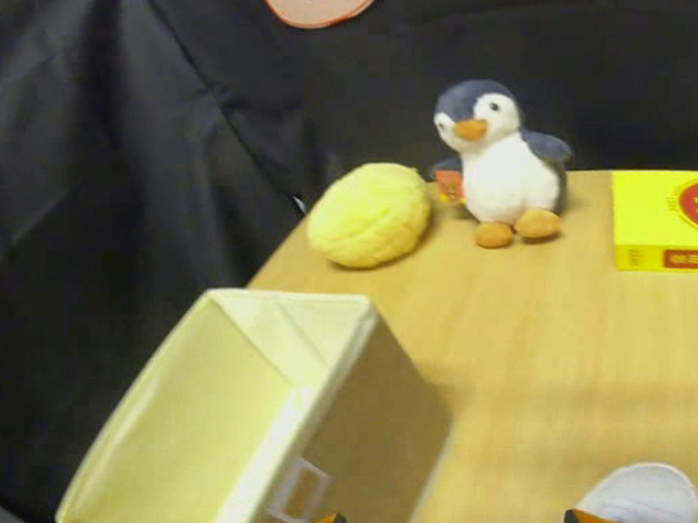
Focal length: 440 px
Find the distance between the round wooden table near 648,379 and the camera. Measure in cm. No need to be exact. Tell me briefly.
The round wooden table near 648,379 sits about 28 cm away.

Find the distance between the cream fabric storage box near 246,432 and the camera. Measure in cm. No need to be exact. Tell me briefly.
The cream fabric storage box near 246,432 sits about 40 cm away.

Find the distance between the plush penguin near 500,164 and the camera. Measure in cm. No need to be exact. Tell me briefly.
The plush penguin near 500,164 sits about 48 cm away.

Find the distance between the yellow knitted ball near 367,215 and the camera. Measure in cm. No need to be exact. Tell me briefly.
The yellow knitted ball near 367,215 sits about 54 cm away.

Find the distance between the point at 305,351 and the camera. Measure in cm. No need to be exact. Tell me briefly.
The point at 305,351 sits about 37 cm away.

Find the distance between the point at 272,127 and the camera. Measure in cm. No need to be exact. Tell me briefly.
The point at 272,127 sits about 103 cm away.

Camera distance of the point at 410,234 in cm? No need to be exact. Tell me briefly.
The point at 410,234 sits about 56 cm away.

